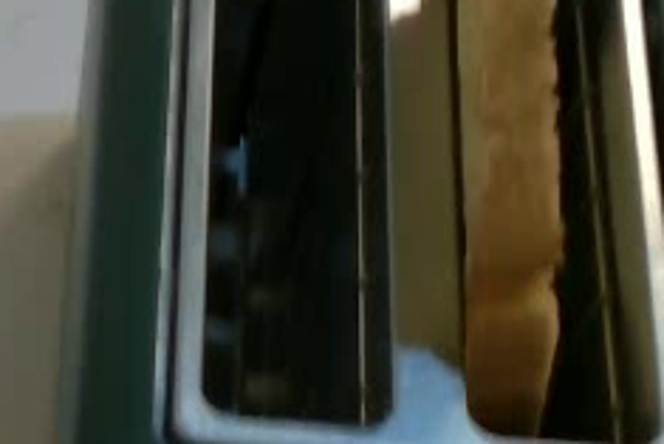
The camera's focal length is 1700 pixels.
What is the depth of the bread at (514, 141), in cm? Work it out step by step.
Real size ~ 1.6 cm
Edges: (462, 143), (556, 140)
Size in pixels = sqrt((556 - 462)**2 + (143 - 140)**2) = 94 px
Distance = focal length * real size / size in pixels = 1700 * 1.6 / 94 = 28.9 cm
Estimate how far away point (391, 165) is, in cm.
33.1
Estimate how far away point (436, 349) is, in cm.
30.8
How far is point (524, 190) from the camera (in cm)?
27.8
